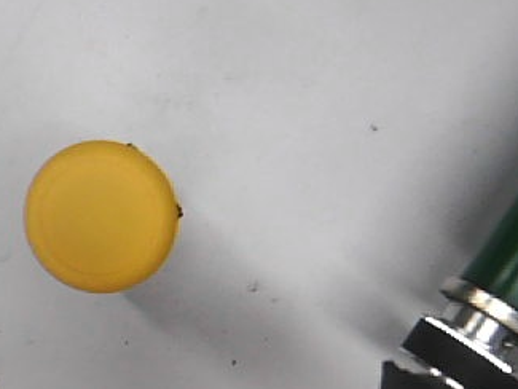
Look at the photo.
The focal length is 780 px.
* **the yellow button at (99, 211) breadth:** 3.8 centimeters
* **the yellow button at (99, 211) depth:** 19.2 centimeters
